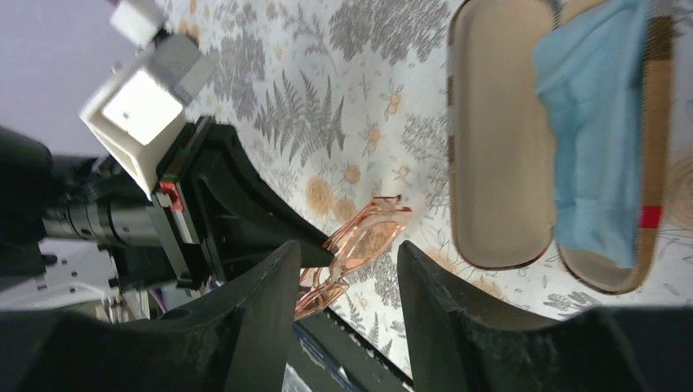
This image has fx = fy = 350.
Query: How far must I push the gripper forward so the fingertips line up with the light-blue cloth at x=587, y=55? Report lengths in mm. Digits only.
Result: 89
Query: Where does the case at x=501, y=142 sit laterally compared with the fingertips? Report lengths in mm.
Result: 99 to the right
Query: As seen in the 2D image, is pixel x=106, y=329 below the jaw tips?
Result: yes
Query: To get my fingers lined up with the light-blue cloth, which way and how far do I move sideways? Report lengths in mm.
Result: 122 to the right
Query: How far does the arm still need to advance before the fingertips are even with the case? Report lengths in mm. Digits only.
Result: 94
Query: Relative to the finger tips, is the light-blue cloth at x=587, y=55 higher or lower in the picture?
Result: higher
